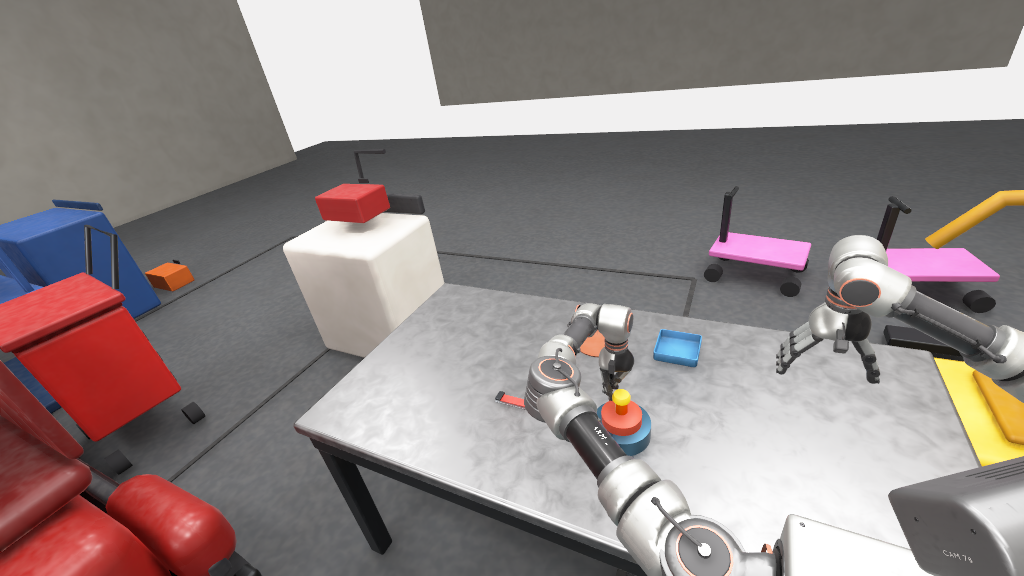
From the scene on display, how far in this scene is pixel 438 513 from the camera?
2000 mm

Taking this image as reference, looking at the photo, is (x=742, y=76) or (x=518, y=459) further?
(x=742, y=76)

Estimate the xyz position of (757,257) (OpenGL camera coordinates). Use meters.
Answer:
(1.703, 0.212, -3.065)

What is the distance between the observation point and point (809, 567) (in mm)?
483

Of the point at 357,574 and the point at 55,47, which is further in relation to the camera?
the point at 55,47

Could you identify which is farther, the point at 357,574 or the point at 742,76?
the point at 742,76

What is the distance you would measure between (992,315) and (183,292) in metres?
6.356

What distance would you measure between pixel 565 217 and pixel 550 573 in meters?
3.564

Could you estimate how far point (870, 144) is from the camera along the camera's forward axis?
213.13 inches

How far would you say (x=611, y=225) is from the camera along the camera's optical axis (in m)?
4.399

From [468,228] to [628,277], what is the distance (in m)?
2.000

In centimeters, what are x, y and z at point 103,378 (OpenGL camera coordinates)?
(-212.2, -47.0, -229.5)

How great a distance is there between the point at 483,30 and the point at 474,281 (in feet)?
33.909

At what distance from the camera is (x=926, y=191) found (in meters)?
4.117

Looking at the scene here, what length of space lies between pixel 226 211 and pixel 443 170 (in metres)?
3.310

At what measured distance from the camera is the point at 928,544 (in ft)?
1.191

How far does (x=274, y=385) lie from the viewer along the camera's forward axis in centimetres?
294.4

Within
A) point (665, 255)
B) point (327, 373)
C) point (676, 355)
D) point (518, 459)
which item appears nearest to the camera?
point (518, 459)

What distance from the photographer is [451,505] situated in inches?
79.74

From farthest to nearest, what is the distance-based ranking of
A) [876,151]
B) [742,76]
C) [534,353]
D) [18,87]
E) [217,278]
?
[742,76] → [18,87] → [876,151] → [217,278] → [534,353]

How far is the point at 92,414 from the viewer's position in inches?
90.01

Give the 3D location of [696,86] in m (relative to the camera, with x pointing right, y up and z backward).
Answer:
(4.257, 4.649, -10.197)

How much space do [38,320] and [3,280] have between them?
1634 millimetres
